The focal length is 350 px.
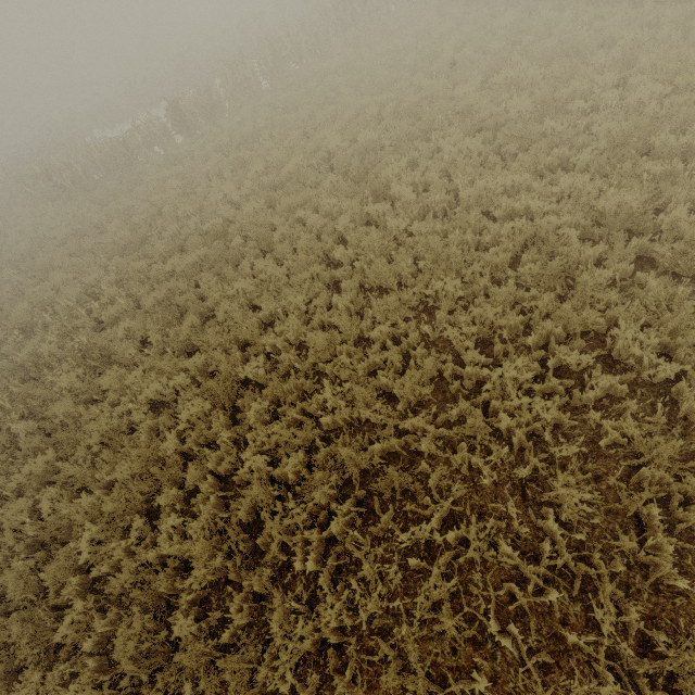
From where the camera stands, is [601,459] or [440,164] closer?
[601,459]

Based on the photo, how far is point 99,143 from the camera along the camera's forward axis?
18.6m

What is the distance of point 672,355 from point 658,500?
1927 millimetres

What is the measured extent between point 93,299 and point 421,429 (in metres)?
10.3

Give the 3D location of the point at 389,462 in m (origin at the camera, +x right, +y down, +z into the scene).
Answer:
(0.60, 1.63, 4.95)

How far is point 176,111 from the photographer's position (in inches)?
704

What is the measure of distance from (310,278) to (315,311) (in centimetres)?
116

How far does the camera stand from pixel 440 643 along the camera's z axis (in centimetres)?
366

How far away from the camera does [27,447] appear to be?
7.43 metres

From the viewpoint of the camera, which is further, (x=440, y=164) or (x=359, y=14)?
(x=359, y=14)

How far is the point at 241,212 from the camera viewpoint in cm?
1058

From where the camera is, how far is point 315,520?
4699mm

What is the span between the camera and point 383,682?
3.47 metres

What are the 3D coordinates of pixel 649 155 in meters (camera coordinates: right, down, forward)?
(5.90, -3.74, 6.78)

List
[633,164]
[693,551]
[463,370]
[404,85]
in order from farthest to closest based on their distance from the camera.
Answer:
[404,85]
[633,164]
[463,370]
[693,551]

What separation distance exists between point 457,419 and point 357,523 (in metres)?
1.98

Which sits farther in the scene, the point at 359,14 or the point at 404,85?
the point at 359,14

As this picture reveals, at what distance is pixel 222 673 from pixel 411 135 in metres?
11.5

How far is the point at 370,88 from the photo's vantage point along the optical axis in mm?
12859

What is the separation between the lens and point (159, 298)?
8898 mm

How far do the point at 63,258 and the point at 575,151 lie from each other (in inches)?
637

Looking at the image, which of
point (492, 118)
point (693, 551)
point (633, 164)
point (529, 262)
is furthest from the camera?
point (492, 118)
